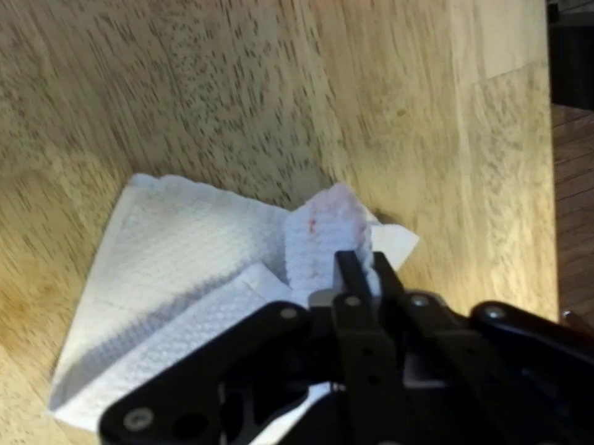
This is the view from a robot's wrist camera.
(1) From where the camera is, is the spot at pixel [277, 113] the more distant one compared to the spot at pixel [502, 376]?
Solution: Yes.
(2) Need depth of the spot at pixel [249, 168] from the camera. Report lengths in inches. A rough figure will do.
Solution: About 8 inches.
(3) Which has the larger depth value, the spot at pixel [64, 276] or the spot at pixel [104, 57]?
Solution: The spot at pixel [64, 276].
(4) Which one's nearer, the spot at pixel [486, 361] or the spot at pixel [232, 102]?
Solution: The spot at pixel [486, 361].
(5) How far apart are the spot at pixel [502, 376] and the spot at pixel [104, 57] in real space, point to point in inches? A rough figure will do.
Solution: About 7 inches.
